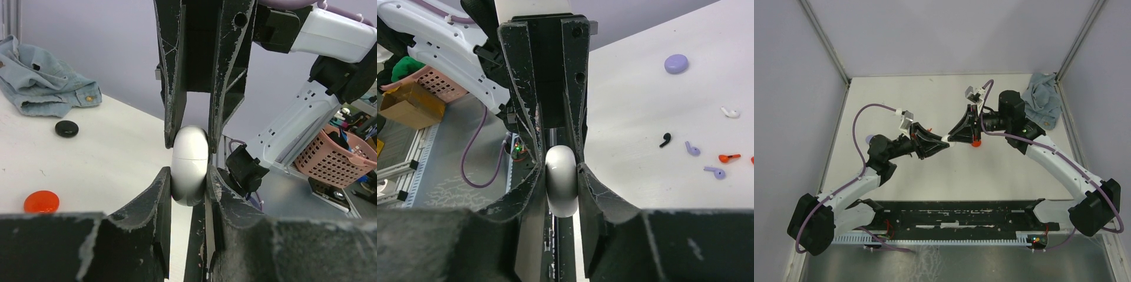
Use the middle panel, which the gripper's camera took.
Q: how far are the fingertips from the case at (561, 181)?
The distance from the fingertips to the case at (561, 181) is 1.3 centimeters.
